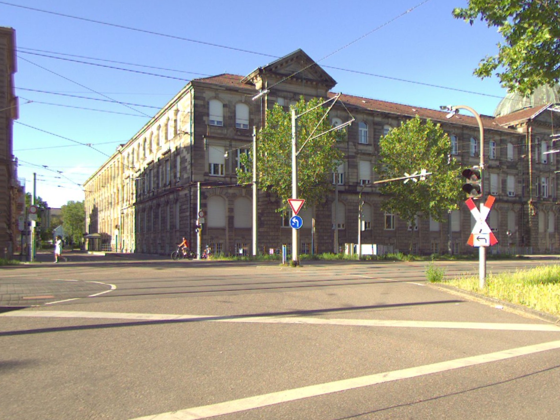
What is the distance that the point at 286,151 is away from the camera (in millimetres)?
38331

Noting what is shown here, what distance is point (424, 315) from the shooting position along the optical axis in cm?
853

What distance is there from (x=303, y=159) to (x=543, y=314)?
30944mm

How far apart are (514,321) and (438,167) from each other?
37070mm

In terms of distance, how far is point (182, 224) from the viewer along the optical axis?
43.8 metres

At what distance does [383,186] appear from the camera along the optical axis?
4546 cm

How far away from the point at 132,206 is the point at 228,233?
25505mm

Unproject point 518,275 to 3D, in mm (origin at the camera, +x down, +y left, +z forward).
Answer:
(1863, -6910, 13911)

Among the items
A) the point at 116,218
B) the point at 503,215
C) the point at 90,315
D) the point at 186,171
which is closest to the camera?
the point at 90,315

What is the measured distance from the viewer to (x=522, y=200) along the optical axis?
2529 inches

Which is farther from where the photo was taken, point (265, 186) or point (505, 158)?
point (505, 158)

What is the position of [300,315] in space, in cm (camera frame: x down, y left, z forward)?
(180, -36, 823)

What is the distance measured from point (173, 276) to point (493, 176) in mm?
57352

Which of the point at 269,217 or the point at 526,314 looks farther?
the point at 269,217

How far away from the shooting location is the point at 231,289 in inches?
447

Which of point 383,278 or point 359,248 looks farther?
point 359,248

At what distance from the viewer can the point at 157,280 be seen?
13.3 metres

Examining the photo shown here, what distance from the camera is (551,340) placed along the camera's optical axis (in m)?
6.75

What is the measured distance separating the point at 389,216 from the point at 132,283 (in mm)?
44290

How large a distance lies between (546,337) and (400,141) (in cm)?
3708

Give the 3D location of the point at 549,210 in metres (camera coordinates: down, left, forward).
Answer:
(0.20, -37.16, 66.70)

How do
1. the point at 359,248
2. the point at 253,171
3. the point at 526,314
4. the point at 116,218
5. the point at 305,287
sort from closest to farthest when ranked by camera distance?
the point at 526,314 < the point at 305,287 < the point at 253,171 < the point at 359,248 < the point at 116,218

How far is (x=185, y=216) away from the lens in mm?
42998
